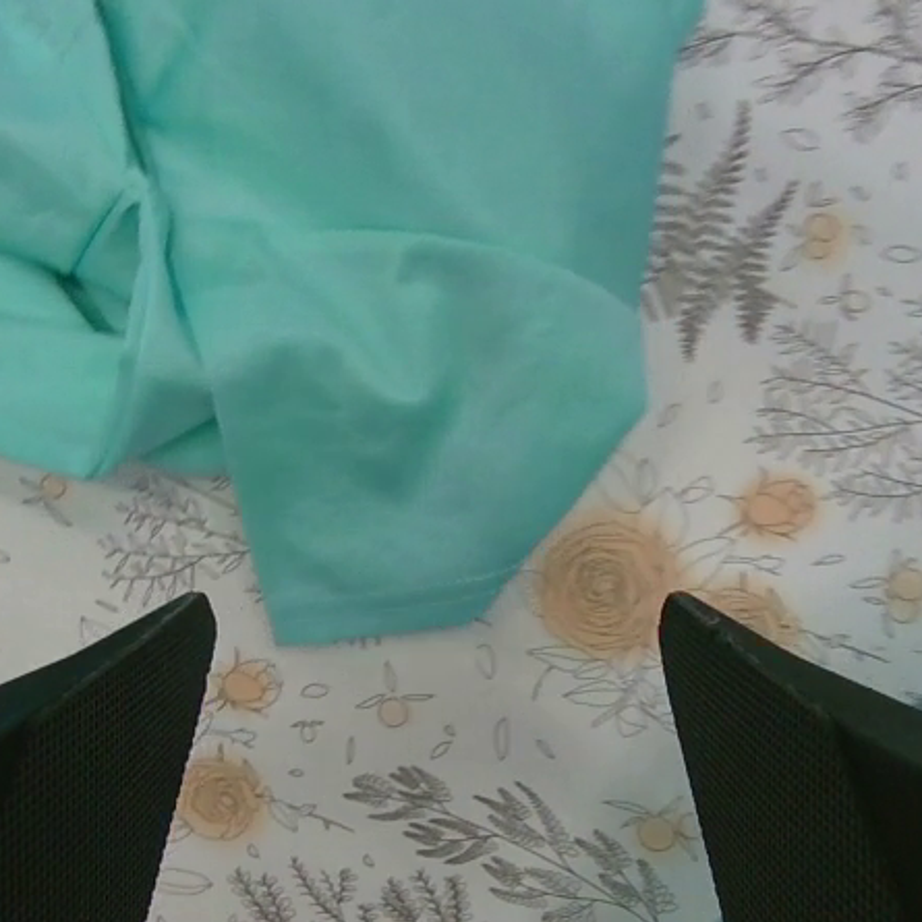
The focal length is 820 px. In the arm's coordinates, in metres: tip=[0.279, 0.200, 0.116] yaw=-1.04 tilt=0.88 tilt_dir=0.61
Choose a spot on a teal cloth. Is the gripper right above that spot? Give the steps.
Teal cloth: at (309, 249)
Spot straight below the gripper: (466, 572)
Gap right in the image ≈ -0.041 m
Gap up in the image ≈ 0.088 m
Image right, in the arm's axes = (cos(yaw), sin(yaw)) = (cos(-1.04), sin(-1.04)) = (0.506, -0.862)
Image up, in the arm's axes = (-sin(yaw), cos(yaw)) = (0.862, 0.506)
Move = gap right × image right + gap up × image up = -0.041 × (0.506, -0.862) + 0.088 × (0.862, 0.506) = (0.055, 0.080) m
Target = tip + move = (0.279, 0.200) + (0.055, 0.080) = (0.334, 0.280) m
Length of the move = √(0.055² + 0.080²) = 0.097 m
Lined up (within 0.02 m)? 0.097 ≥ 0.02, so no
